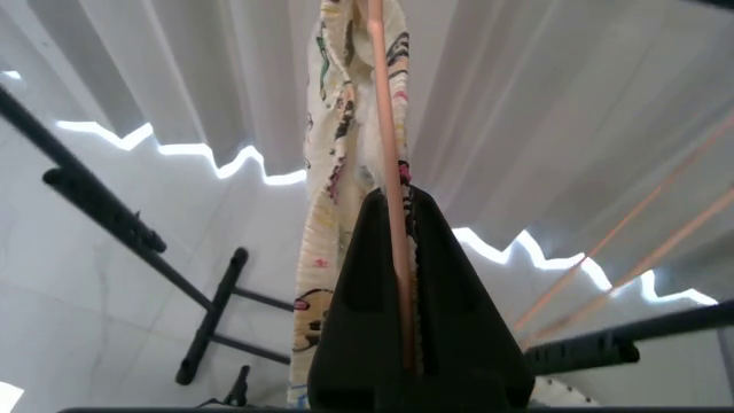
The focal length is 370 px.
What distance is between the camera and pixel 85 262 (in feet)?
3.601

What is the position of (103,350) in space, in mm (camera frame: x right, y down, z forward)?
(-725, 409, 1010)

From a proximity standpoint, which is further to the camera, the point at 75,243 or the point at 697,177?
the point at 75,243

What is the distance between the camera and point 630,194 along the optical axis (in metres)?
0.876

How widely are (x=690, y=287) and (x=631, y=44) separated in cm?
98.7

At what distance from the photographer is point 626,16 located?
1.811 ft

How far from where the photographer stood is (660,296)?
122.4 centimetres

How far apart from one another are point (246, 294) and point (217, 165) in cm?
44.8

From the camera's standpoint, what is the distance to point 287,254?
3.854 feet

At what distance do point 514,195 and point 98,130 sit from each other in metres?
1.374

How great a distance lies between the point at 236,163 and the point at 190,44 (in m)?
0.453

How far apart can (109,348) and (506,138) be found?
1187 mm

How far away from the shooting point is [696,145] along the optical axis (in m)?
0.707

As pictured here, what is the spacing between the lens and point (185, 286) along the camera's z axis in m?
0.849

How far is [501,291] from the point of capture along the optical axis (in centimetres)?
117.9

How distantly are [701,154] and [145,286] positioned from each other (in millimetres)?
1417

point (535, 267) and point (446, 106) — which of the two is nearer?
point (446, 106)

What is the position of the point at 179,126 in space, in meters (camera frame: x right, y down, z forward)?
(-0.601, -0.251, 1.196)

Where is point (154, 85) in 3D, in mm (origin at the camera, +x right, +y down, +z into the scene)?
(-606, -342, 1057)

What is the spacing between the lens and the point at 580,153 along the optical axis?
2.648 feet
